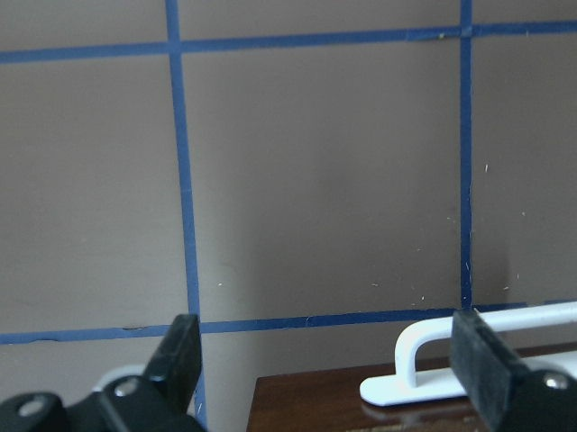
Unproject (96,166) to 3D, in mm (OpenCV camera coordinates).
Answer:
(-169, -42, 357)

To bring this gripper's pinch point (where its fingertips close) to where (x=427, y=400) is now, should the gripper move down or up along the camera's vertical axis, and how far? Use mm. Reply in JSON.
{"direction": "down", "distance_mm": 59}

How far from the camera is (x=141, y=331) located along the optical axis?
1.216 feet

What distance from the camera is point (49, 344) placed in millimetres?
371

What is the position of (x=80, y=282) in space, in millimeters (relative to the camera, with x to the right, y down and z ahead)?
(-187, 58, 366)

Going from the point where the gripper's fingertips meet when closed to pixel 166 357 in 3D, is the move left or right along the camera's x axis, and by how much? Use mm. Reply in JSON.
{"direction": "left", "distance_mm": 47}

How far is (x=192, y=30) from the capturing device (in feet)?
1.140

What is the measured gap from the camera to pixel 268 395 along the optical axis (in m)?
0.243

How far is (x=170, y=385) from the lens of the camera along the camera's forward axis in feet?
0.365

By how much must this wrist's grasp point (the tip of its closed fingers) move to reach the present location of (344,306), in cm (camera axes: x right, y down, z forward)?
(3.2, 4.2, 21.2)

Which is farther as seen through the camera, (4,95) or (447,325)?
(4,95)

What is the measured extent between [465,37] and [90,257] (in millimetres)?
370

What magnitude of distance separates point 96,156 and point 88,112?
0.037 metres

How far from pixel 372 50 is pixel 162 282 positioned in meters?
0.266

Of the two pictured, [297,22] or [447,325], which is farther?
[297,22]

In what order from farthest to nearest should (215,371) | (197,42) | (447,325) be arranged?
(215,371) > (197,42) > (447,325)

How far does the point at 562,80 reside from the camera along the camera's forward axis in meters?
0.355

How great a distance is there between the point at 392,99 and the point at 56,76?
0.281 metres

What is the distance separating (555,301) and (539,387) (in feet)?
1.089

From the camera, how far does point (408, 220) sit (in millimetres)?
365

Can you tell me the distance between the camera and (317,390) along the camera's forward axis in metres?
0.244

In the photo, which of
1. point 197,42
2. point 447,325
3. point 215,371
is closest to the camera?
point 447,325

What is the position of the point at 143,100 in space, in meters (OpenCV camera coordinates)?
(-0.127, -0.096, 0.352)

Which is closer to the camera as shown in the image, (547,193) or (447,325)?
(447,325)

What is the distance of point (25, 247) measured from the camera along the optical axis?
36.2 cm

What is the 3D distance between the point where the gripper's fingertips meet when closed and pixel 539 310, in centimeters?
15.7

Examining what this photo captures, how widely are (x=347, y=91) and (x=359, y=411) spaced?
0.247 meters
